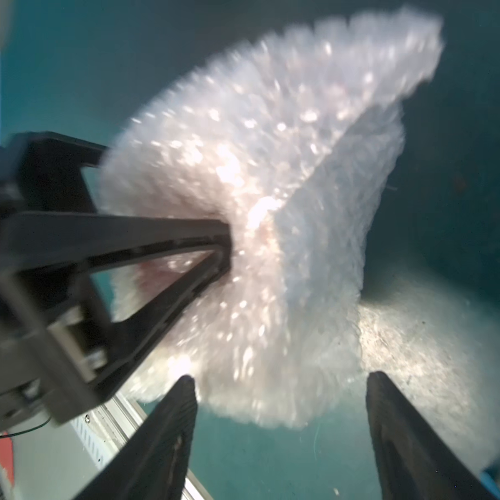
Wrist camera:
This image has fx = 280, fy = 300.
What's the planar correction from the current tool axis to the bubble wrap seen at (x=267, y=144) (m)? Positive means left and down.

0.002, -0.076

How far past the fingertips, in the pointing direction, is the bubble wrap seen at (x=267, y=144) (m)?

0.022

